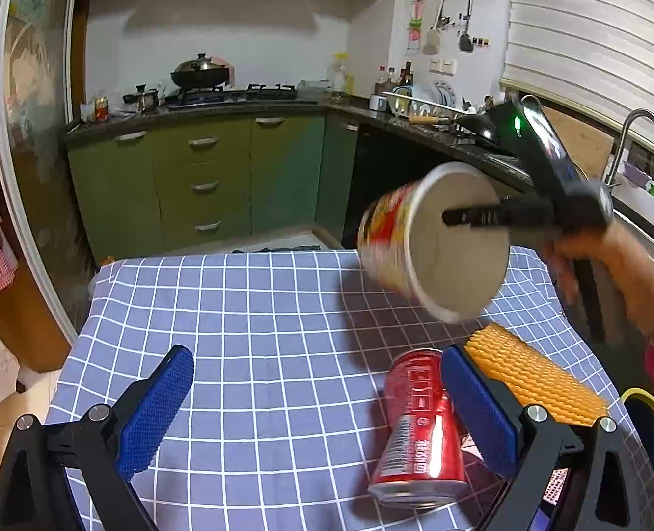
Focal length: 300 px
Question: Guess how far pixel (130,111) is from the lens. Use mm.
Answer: about 1057 mm

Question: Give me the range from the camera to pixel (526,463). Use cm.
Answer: about 4.7 cm

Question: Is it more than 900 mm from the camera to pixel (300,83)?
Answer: yes

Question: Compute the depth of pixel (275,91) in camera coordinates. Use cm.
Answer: about 144.7 cm

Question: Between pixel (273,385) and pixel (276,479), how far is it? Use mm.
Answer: about 84 mm

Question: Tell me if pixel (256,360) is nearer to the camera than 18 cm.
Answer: no

